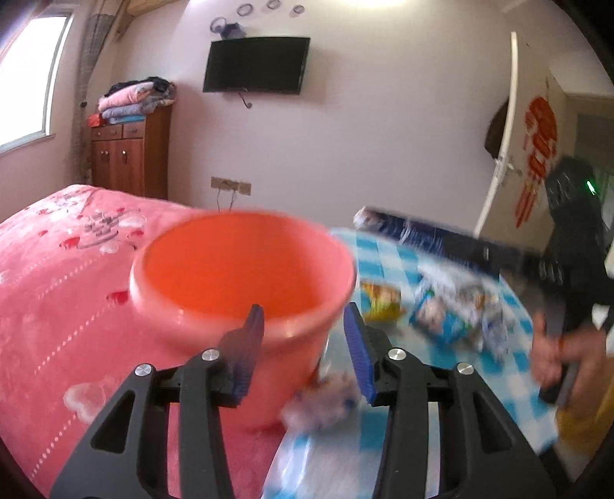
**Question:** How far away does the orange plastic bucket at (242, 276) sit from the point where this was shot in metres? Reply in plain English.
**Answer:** The depth is 0.318 m.

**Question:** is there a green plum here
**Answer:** No

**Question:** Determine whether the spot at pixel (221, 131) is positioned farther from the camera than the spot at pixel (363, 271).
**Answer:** Yes

